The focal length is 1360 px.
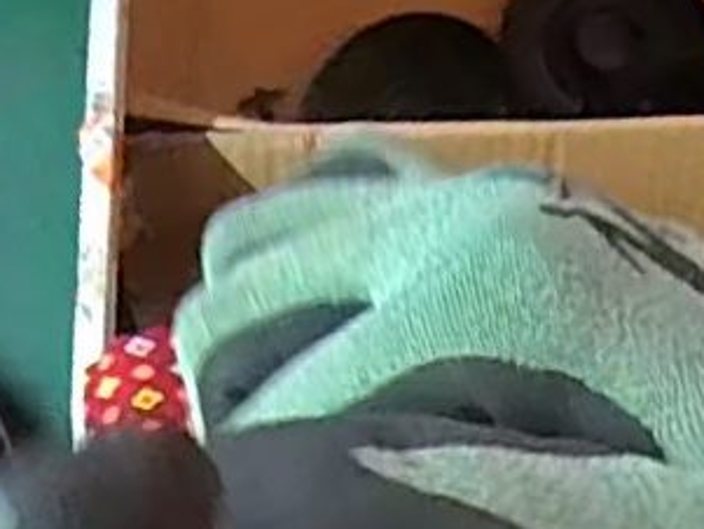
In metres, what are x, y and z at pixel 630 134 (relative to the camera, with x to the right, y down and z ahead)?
(0.099, -0.046, 0.485)

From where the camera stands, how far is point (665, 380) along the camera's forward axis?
0.588 ft

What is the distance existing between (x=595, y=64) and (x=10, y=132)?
46.3 centimetres

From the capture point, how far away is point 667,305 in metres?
0.185

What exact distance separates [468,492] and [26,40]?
327 millimetres

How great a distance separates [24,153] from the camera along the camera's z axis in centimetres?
44.0

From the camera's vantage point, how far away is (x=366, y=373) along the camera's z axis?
0.185 meters

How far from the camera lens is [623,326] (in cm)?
18.1

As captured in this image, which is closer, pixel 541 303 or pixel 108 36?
pixel 541 303

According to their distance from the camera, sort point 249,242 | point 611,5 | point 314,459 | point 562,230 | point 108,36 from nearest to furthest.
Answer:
1. point 314,459
2. point 562,230
3. point 249,242
4. point 108,36
5. point 611,5

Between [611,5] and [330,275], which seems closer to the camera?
[330,275]

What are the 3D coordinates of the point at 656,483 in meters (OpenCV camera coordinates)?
(0.038, 0.027, 0.173)

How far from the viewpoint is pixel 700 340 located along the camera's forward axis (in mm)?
183

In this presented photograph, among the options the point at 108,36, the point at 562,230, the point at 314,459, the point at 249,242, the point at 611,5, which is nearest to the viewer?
the point at 314,459

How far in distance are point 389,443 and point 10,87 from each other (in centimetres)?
31.3

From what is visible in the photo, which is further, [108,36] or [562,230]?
[108,36]

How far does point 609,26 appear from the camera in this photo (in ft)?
2.678

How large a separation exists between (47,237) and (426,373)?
0.273 metres

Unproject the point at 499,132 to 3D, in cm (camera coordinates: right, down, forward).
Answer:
(5.1, -4.6, 47.6)

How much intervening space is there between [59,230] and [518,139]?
0.162 metres

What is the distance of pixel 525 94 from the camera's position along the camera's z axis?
0.822 m

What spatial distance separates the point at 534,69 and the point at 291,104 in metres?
0.151

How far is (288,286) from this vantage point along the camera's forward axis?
0.675ft
